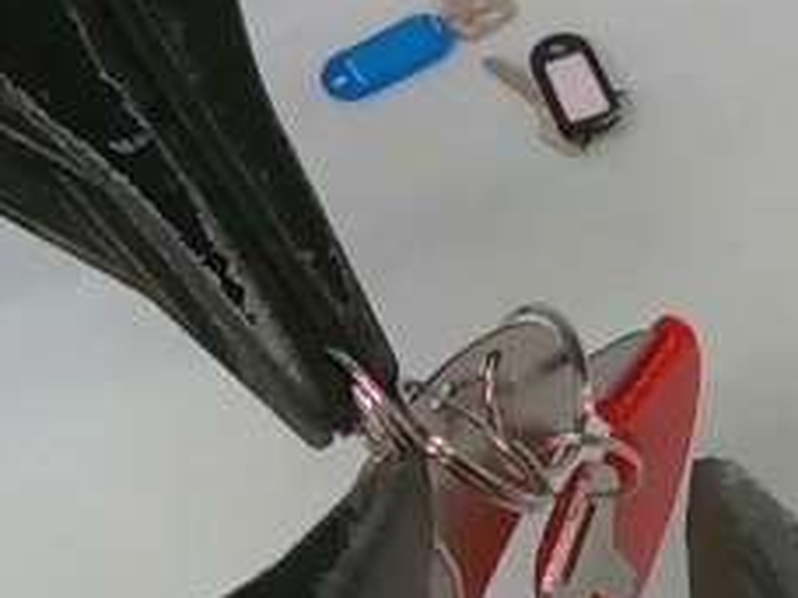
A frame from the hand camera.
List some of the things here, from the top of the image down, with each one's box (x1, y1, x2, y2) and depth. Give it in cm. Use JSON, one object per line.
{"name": "key with blue tag", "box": [322, 14, 458, 101], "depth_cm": 47.0}
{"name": "key with black tag", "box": [528, 31, 626, 147], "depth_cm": 45.7}

